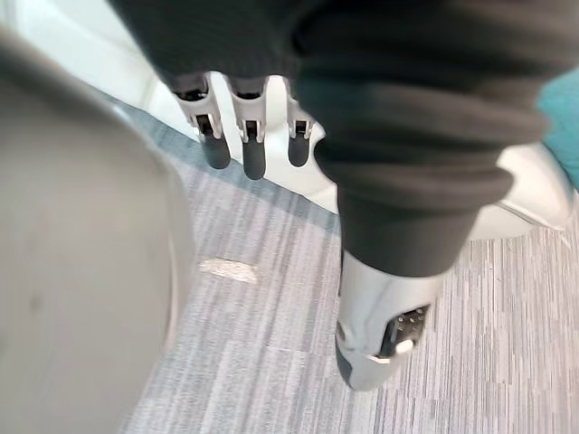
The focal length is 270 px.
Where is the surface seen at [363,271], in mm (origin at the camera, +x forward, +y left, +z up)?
(68, -17, -12)

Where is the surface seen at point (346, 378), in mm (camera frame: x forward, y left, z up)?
(110, -20, -62)

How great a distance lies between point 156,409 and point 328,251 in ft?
1.69

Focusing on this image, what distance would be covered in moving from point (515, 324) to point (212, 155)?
1.81 metres

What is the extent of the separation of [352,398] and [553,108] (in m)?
0.77

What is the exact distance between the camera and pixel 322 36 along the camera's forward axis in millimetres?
44

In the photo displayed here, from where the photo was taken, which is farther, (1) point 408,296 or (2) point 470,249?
(2) point 470,249

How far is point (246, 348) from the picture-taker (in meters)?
0.60

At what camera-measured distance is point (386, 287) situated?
6.6 cm

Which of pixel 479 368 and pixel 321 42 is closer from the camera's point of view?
pixel 321 42

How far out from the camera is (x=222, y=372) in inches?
22.16

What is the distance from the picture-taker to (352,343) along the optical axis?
8.1cm

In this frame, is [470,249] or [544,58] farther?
[470,249]

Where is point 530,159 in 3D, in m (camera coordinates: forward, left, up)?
(0.491, -0.421, 0.117)

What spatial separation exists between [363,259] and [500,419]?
1654mm

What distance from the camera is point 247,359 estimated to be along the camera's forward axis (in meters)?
0.60

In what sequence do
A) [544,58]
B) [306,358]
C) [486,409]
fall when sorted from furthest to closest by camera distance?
[486,409]
[306,358]
[544,58]

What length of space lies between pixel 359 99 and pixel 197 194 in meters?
0.60

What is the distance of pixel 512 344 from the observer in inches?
53.71

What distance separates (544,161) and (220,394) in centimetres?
75.7

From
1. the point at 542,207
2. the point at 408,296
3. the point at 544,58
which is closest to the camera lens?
the point at 544,58

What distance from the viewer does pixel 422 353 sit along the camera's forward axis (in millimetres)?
935

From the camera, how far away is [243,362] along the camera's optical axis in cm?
59.2
